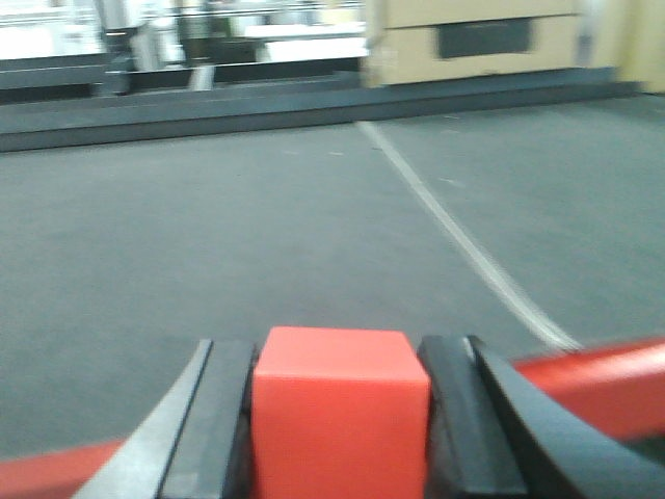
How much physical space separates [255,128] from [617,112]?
784 millimetres

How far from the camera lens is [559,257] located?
0.65 meters

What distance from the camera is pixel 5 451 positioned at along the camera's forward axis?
422 mm

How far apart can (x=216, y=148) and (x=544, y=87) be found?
77.0 cm

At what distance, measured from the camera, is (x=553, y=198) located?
0.80 metres

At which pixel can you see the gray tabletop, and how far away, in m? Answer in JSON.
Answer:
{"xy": [261, 228], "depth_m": 0.754}

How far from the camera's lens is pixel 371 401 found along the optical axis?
92mm

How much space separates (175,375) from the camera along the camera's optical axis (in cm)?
49.5

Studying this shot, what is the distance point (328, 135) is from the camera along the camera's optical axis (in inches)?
43.36

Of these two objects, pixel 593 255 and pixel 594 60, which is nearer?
pixel 593 255

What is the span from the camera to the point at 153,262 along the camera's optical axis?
68.1cm

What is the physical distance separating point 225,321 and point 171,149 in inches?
23.50

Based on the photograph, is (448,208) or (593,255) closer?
(593,255)

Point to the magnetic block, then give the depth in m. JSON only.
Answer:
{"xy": [341, 415], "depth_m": 0.091}

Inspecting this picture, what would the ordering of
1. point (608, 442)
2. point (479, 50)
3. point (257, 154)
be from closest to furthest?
point (608, 442)
point (257, 154)
point (479, 50)

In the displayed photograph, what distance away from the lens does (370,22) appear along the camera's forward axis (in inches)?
47.95

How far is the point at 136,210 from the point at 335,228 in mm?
325

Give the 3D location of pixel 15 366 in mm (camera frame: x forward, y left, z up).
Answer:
(514, 317, -135)

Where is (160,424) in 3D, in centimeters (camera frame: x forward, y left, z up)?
(8.3, 2.8, -3.1)
